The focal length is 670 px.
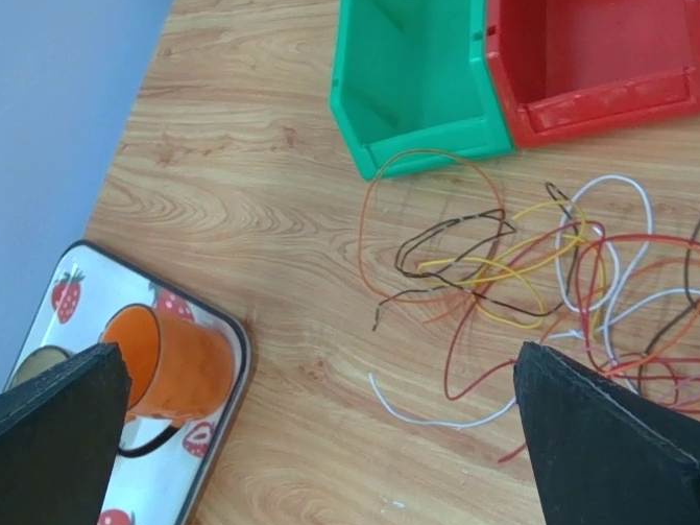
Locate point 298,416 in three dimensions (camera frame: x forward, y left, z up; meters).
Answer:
(0.524, 0.041, -0.121)

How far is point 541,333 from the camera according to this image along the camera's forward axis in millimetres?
431

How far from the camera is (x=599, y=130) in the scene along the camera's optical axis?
0.424m

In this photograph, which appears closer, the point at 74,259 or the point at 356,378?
the point at 356,378

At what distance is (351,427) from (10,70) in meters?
0.579

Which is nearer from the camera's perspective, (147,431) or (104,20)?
(147,431)

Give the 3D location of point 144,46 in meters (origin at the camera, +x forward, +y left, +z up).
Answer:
(0.869, 0.267, 0.280)

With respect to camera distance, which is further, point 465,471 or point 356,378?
point 356,378

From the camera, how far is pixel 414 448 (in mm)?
457

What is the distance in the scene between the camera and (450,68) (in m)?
0.534

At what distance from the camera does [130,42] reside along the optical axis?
0.856 meters

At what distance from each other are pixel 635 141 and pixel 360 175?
21.5cm

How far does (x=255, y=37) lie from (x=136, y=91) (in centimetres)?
24.8

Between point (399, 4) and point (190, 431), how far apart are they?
0.403 metres

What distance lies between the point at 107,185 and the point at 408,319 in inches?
18.49

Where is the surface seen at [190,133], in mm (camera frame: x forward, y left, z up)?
(725, 173, 139)

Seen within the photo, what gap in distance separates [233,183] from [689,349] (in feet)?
1.408

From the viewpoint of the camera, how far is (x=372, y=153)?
504 mm

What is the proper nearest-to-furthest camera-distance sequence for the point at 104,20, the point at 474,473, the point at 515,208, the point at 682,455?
1. the point at 682,455
2. the point at 474,473
3. the point at 515,208
4. the point at 104,20

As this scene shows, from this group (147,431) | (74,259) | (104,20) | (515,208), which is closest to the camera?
(515,208)

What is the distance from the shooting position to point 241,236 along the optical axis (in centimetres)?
62.4

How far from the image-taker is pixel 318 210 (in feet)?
1.895

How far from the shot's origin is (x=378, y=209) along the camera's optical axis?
1.766 feet
